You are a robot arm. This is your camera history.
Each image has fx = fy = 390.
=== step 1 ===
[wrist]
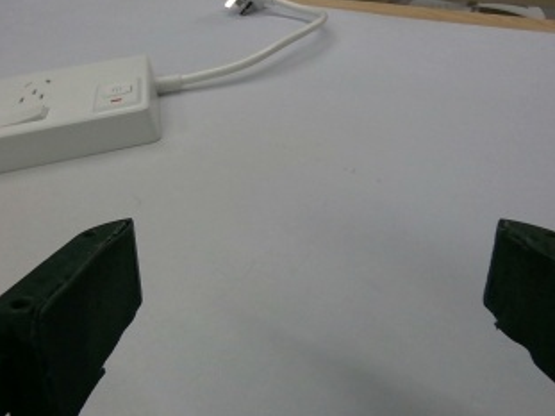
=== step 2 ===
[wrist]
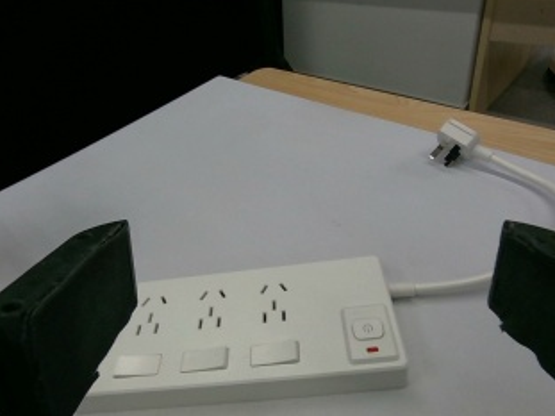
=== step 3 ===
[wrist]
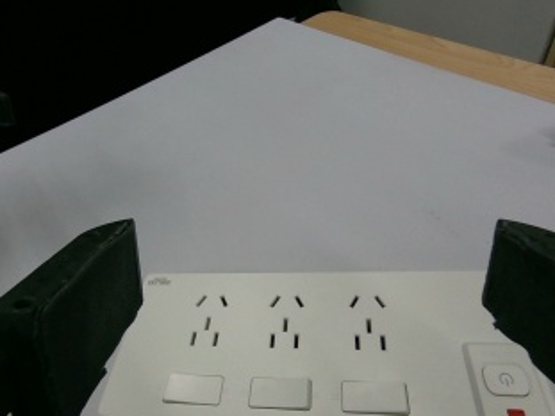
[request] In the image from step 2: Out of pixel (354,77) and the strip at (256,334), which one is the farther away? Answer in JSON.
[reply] {"value": "pixel (354,77)"}
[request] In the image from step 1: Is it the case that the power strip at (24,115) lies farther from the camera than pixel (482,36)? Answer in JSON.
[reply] {"value": false}
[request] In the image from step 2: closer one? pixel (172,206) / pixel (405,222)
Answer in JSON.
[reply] {"value": "pixel (405,222)"}
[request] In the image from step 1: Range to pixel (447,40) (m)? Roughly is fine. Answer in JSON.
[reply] {"value_m": 0.33}
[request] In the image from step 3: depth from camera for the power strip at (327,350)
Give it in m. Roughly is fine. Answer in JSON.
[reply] {"value_m": 0.19}
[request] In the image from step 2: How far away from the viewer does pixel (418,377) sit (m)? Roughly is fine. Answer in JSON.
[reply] {"value_m": 0.23}
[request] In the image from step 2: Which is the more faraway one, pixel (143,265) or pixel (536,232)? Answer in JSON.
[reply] {"value": "pixel (143,265)"}
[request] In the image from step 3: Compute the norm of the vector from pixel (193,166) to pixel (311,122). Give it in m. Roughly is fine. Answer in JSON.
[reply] {"value_m": 0.12}
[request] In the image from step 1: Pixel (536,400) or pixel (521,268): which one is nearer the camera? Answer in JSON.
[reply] {"value": "pixel (521,268)"}
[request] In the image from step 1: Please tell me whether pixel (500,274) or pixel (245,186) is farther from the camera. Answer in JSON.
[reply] {"value": "pixel (245,186)"}
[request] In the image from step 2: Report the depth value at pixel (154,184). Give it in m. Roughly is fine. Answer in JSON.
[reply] {"value_m": 0.44}
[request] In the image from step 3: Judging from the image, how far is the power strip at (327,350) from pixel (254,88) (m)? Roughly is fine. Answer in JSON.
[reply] {"value_m": 0.32}
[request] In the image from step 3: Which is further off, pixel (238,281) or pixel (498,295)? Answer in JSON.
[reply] {"value": "pixel (238,281)"}
